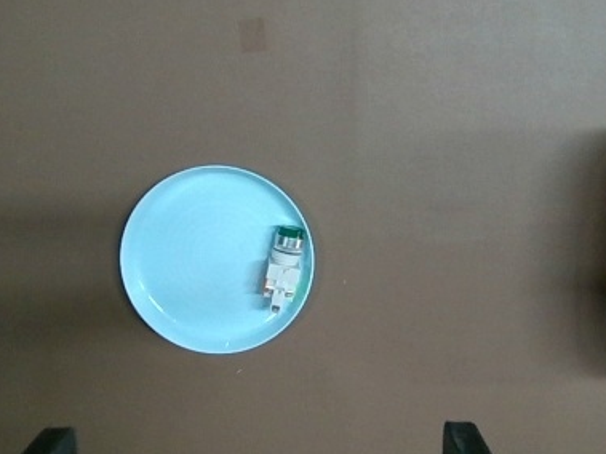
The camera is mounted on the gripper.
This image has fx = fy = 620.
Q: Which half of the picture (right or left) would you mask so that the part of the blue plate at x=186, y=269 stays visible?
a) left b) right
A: b) right
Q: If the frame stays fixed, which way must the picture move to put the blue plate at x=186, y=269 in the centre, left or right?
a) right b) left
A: a) right
